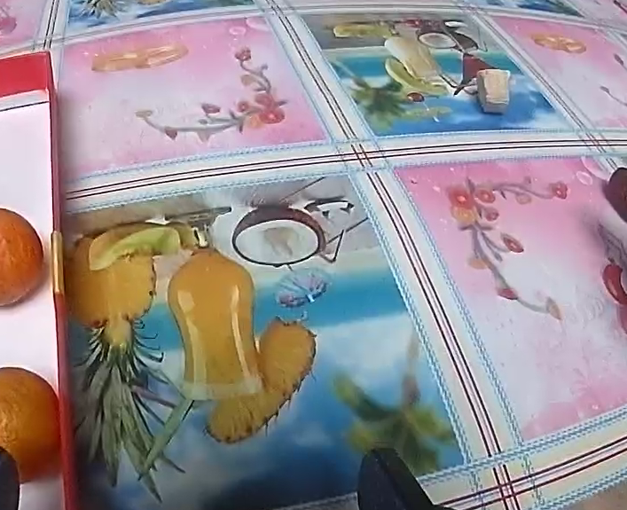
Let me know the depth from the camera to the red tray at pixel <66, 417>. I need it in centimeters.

12.0

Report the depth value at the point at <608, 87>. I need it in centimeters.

32.5

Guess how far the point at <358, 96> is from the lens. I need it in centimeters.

27.2

